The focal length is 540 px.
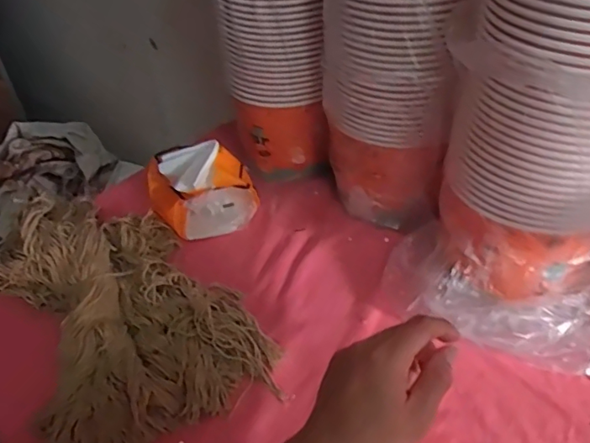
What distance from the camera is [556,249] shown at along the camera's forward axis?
47.7cm

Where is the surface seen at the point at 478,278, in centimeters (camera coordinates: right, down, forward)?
(18.8, 5.8, 55.9)

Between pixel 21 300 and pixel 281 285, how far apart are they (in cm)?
30.7

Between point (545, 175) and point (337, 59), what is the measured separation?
25.8 cm

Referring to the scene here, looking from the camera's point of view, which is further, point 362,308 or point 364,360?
point 362,308

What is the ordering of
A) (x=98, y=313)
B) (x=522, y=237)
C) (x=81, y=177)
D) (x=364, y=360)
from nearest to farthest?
(x=364, y=360), (x=522, y=237), (x=98, y=313), (x=81, y=177)

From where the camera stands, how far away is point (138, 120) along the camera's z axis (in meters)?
1.614

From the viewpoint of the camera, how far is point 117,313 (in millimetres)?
547

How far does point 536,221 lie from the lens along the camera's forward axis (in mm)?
463

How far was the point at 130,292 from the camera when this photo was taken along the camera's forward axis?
1.886 ft

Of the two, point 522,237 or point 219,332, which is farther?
point 219,332

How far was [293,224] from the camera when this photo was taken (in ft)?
2.250

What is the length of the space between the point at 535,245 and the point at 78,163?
95.8cm

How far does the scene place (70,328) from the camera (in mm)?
535

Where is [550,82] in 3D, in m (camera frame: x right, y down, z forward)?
(0.177, -0.096, 0.377)

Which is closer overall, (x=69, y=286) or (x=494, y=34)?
(x=494, y=34)

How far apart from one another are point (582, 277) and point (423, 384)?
230mm

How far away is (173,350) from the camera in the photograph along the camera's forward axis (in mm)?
519

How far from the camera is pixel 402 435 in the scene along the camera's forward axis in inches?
15.56

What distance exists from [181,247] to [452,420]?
0.361 meters

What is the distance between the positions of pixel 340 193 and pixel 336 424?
0.365 metres

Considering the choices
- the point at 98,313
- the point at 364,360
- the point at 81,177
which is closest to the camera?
the point at 364,360

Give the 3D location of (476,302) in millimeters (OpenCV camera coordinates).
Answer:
(183, 81, 551)
